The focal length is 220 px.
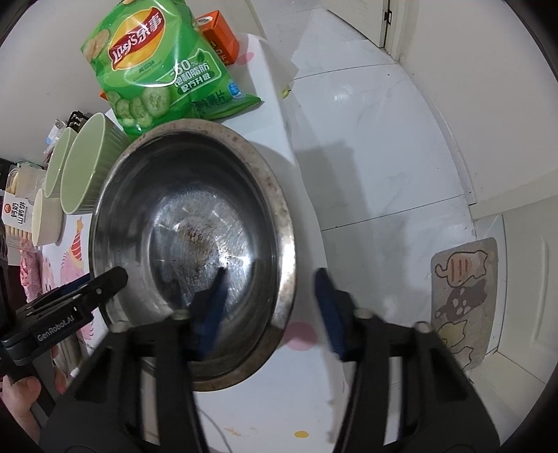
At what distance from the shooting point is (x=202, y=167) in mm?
147

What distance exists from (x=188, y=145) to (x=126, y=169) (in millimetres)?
65

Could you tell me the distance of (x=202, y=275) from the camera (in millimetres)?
163

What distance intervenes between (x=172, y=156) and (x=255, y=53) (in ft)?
0.49

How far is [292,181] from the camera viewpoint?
0.503 feet

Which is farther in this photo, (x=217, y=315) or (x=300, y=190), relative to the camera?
(x=300, y=190)

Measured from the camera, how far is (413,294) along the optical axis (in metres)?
0.69

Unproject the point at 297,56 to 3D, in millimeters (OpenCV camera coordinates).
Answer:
(160, -939, 971)

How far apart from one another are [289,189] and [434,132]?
1.03 metres

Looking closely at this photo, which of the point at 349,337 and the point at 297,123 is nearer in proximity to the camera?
the point at 349,337

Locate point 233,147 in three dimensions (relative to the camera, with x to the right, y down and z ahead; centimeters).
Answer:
(-2.0, -3.9, 11.0)

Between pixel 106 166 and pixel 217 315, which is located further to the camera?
pixel 106 166

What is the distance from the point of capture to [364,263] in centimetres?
77.0

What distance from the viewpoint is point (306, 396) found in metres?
0.13

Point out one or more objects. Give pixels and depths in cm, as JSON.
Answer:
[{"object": "white tiled floor", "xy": [377, 146], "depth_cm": 81.0}]

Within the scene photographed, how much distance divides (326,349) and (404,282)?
0.79 m

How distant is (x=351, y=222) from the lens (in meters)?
0.81

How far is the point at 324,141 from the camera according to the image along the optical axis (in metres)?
0.87
